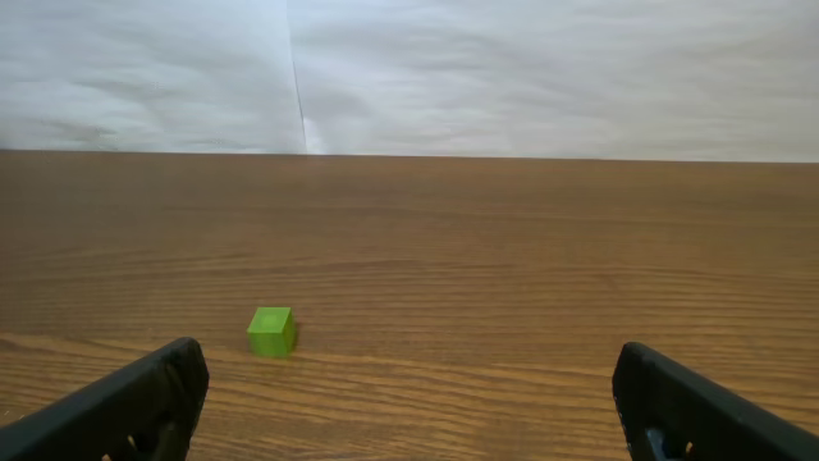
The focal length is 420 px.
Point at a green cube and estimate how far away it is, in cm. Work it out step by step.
Position in the image: (271, 331)
Endpoints: (271, 307), (271, 356)
Span in pixels = 356 − 307 = 49 px
Physical span ≈ 3.6 cm
Depth = focal length × physical span ÷ span in pixels = 420 × 3.6 ÷ 49 = 30.9 cm
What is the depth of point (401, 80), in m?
0.586
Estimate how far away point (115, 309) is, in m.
0.369
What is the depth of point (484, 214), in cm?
48.4
